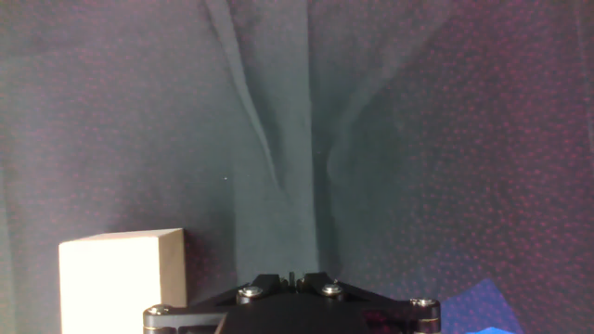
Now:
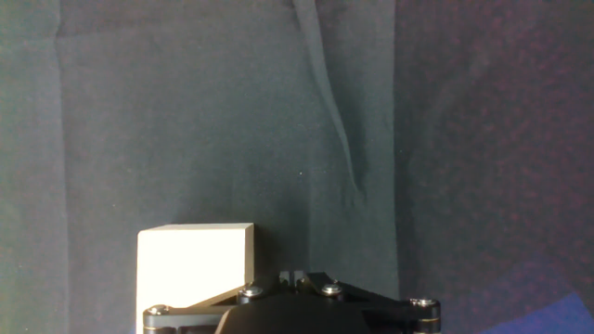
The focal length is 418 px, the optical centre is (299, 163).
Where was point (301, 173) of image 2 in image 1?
[225, 178]
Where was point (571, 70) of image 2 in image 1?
[478, 66]
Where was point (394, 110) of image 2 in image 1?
[311, 114]
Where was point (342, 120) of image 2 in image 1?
[262, 126]
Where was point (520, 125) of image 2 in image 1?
[430, 122]
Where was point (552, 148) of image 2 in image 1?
[462, 142]
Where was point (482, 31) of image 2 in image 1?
[391, 34]
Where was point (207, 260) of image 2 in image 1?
[123, 266]
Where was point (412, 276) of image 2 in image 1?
[333, 269]
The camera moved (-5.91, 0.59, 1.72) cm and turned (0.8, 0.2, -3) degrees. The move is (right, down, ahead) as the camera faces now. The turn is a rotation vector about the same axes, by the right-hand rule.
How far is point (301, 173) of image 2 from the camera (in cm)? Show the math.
Match in image 1: (225, 178)
Lens distortion: small
Without the rotation = (225, 178) rotated by (-0.8, -0.2, 3) degrees = (223, 180)
Disparity in x = 223 - 301 = -78 px
Pixels from centre = 223 - 299 = -76 px
Depth = (focal length * move right - pixels from centre * move ahead) / disparity = (418 * (-5.91) - (-76) * 1.72) / (-78) = (-2470.38 - (-130.72)) / (-78) = -2339.66 / (-78) = 30.0 cm
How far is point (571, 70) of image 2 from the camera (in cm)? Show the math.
Match in image 1: (478, 66)
Lens distortion: small
Without the rotation = (478, 66) rotated by (-0.8, -0.2, 3) degrees = (480, 82)
Disparity in x = 480 - 571 = -91 px
Pixels from centre = 480 - 299 = 181 px
Depth = (focal length * move right - pixels from centre * move ahead) / disparity = (418 * (-5.91) - 181 * 1.72) / (-91) = (-2470.38 - 311.32) / (-91) = -2781.7 / (-91) = 30.6 cm
